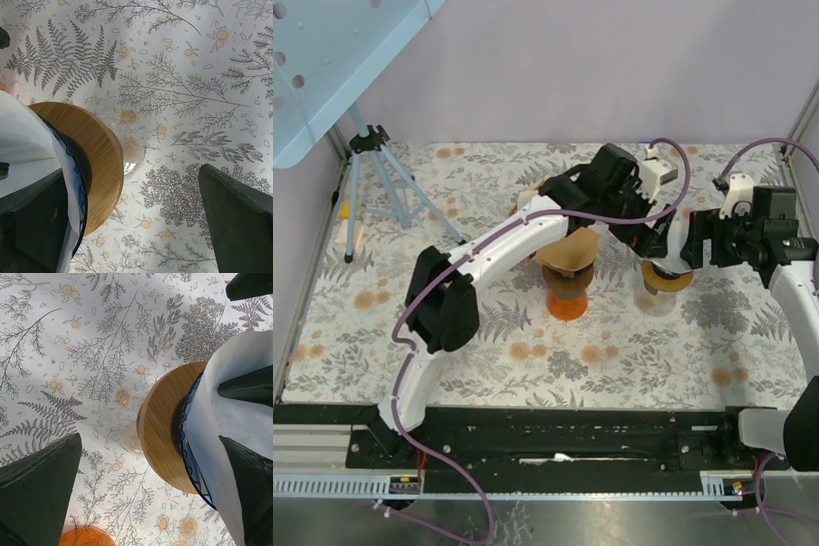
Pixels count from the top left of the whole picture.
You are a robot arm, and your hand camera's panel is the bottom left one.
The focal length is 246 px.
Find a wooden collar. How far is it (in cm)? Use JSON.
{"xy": [165, 437], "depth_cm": 17.4}
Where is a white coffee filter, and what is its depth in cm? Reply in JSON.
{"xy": [261, 426], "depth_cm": 15.3}
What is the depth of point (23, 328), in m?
0.281
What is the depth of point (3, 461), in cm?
27.3
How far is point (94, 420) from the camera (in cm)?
30.3
